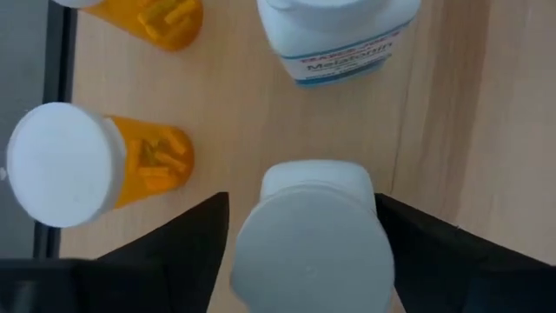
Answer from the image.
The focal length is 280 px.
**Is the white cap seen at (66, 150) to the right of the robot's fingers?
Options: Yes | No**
No

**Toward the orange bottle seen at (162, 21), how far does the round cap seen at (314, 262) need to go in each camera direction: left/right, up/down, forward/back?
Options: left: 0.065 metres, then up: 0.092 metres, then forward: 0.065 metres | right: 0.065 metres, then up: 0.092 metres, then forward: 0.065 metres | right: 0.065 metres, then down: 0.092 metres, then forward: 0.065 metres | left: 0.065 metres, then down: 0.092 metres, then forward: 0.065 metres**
left: 0.065 metres, then up: 0.092 metres, then forward: 0.065 metres

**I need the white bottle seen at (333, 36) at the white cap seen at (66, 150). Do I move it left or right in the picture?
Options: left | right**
left

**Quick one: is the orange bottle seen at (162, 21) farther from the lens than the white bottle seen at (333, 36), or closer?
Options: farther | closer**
farther

